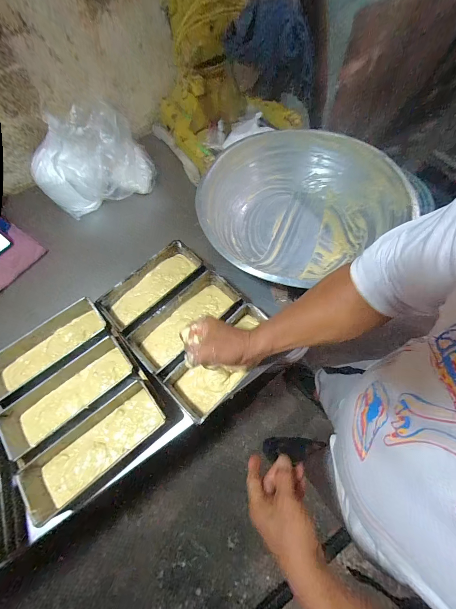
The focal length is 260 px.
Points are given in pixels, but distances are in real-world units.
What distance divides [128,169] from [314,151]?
519 mm

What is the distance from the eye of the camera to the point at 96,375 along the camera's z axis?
534mm

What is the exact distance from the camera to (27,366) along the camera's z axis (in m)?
0.544

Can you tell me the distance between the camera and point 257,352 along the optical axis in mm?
386

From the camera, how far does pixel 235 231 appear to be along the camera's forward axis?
687 millimetres

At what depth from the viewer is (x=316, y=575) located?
289 mm

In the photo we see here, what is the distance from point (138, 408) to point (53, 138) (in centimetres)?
70.4

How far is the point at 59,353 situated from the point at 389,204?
824 millimetres

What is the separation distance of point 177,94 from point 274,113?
0.320 metres

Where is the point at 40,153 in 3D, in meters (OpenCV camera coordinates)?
(-0.499, -0.400, 0.694)

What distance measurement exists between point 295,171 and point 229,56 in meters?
0.343

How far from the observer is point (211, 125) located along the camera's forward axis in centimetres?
80.6

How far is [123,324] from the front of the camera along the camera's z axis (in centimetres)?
58.7

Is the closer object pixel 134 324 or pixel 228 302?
pixel 134 324

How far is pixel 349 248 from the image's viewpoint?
663 millimetres

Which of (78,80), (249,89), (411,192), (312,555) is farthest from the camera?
(249,89)

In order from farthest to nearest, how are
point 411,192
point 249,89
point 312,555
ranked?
point 249,89 > point 411,192 > point 312,555

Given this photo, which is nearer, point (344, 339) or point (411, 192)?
point (344, 339)

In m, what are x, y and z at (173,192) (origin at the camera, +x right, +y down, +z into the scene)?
(-0.172, -0.354, 0.825)

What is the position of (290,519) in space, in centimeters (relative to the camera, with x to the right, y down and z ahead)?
(7.9, 27.2, 33.0)

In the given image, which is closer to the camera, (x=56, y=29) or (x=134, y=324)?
(x=134, y=324)

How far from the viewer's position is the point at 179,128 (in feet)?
2.785

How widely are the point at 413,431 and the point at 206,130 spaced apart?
89.0 cm
